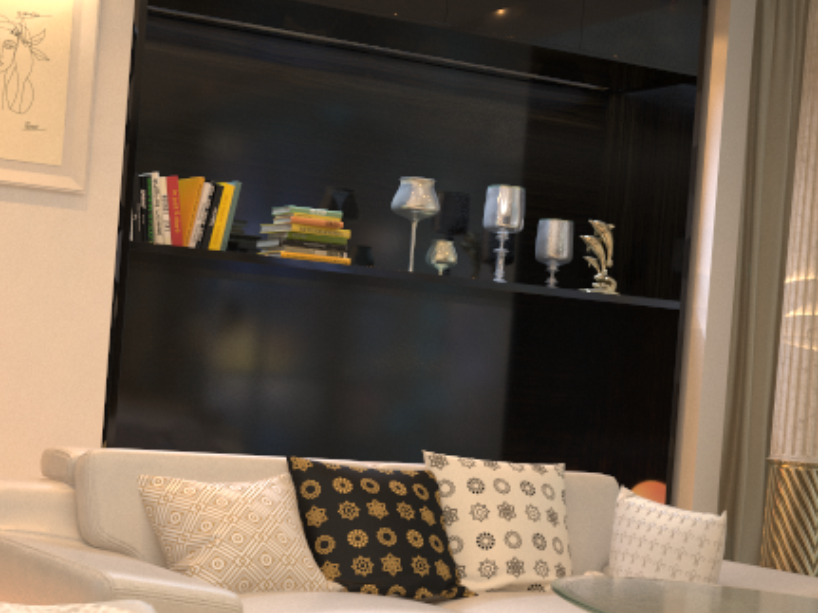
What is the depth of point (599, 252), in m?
6.701
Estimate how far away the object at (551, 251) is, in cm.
696.2
